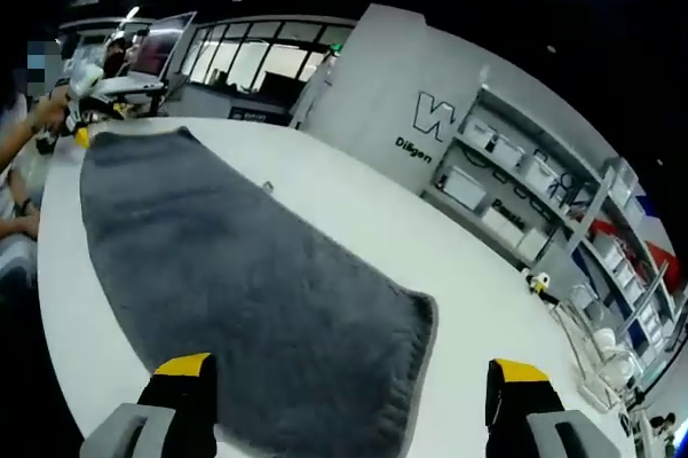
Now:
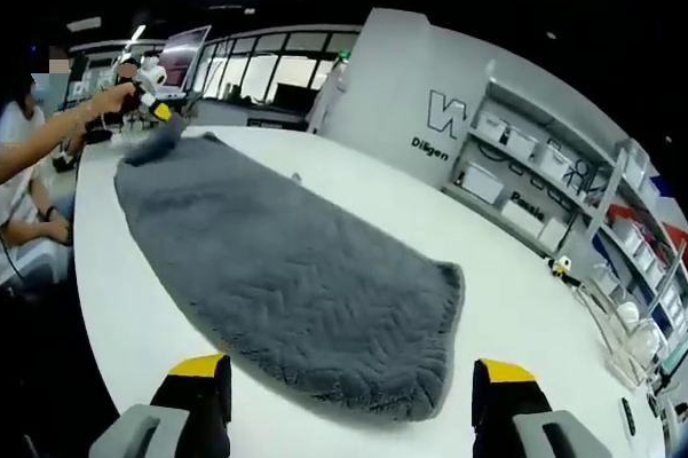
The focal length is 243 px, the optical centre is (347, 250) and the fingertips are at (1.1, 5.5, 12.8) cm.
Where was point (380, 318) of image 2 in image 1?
[343, 366]
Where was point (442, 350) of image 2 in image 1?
[407, 400]
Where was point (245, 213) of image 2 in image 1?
[209, 234]
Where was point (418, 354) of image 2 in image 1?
[379, 408]
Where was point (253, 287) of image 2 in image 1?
[210, 330]
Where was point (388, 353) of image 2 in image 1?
[349, 405]
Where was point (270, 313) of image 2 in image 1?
[227, 362]
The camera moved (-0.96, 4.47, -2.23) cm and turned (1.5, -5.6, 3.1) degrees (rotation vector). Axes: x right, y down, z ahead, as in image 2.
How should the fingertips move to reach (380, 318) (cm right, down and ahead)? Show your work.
Match in image 1: (343, 366)
Lens distortion: too large to triangulate
Depth ~ 22.1 cm
Right of the camera ~ 3.2 cm
Down from the camera ~ 6.4 cm
Offset = (right, down, depth) - fingertips = (3.2, 6.4, 22.1) - (1.1, 5.5, 12.8) = (2.1, 0.9, 9.3) cm
Between the fingers? no
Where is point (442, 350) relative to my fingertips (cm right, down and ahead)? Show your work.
Match in image 1: (407, 400)
Lens distortion: too large to triangulate
Depth ~ 17.2 cm
Right of the camera ~ 7.6 cm
Down from the camera ~ 8.0 cm
Offset = (right, down, depth) - fingertips = (7.6, 8.0, 17.2) - (1.1, 5.5, 12.8) = (6.5, 2.5, 4.4) cm
Between the fingers? no
